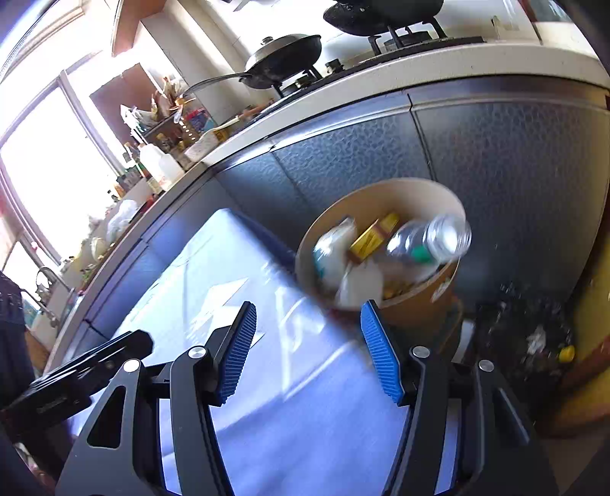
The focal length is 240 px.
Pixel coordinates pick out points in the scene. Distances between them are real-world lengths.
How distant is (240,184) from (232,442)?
2.528 ft

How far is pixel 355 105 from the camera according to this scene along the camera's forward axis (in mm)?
346

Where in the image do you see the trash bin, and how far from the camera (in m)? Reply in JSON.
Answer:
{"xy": [427, 305], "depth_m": 0.207}

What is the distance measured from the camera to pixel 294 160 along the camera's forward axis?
54.5 cm

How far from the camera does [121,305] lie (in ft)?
2.034

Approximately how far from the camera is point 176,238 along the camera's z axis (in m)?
0.759

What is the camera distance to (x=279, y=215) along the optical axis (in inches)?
31.25

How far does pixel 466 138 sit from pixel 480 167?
2.10 inches

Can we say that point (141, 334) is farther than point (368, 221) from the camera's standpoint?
No

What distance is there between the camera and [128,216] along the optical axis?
91.9 cm

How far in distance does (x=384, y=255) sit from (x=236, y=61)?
1.192 metres

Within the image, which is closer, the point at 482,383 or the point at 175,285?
the point at 482,383

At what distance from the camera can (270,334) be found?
0.621ft

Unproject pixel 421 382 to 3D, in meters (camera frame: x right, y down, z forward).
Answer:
(0.037, 0.042, 0.061)

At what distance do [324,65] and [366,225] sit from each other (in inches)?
31.65

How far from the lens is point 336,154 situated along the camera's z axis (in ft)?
1.511

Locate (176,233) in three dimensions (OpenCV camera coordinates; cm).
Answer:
(-47.0, -6.3, 75.8)
